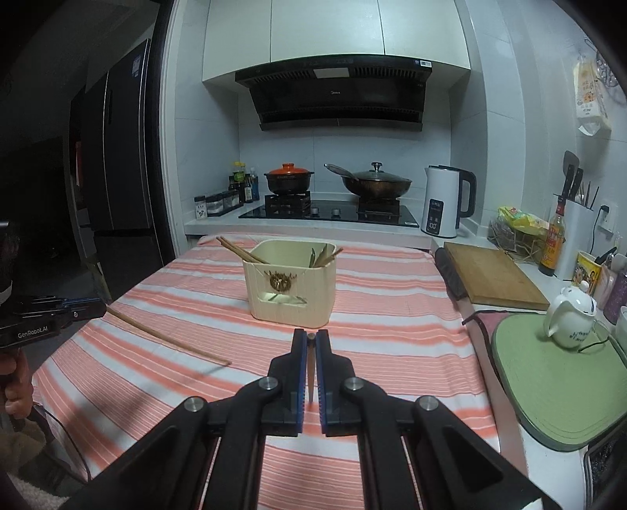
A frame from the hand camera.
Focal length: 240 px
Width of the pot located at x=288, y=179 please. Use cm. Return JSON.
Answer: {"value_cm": 20.2}
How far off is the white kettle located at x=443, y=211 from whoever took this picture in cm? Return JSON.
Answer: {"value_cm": 69.4}
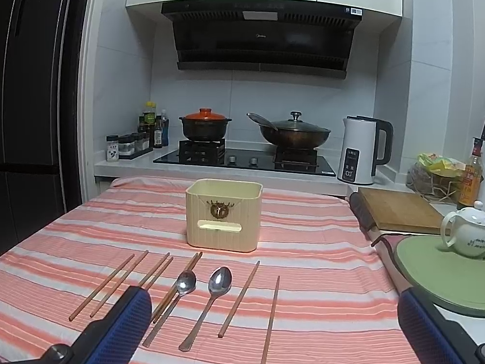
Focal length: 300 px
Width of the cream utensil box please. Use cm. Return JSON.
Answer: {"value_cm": 16.2}
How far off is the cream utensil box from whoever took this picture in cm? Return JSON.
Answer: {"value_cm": 61.9}
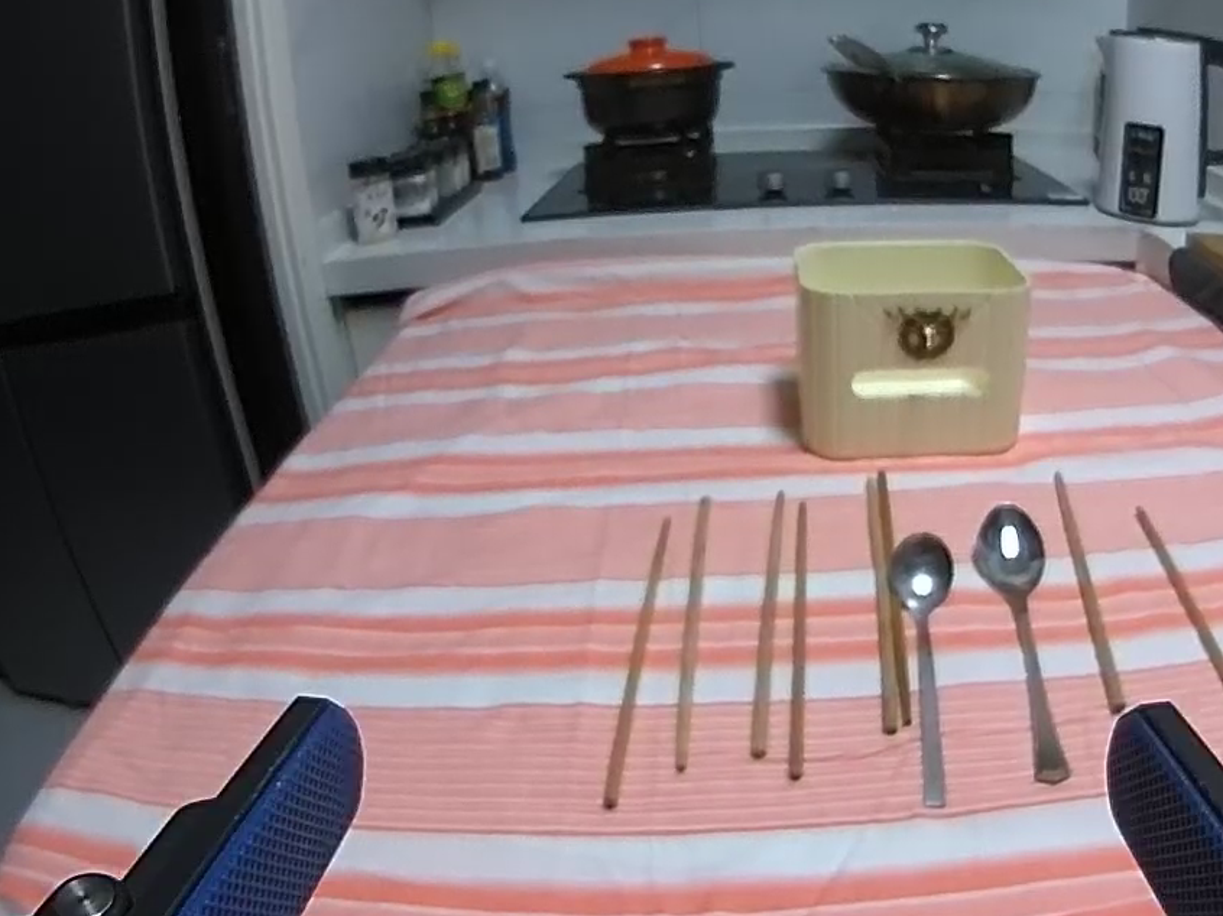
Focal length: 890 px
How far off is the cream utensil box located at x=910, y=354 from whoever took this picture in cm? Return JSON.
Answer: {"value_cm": 59.3}
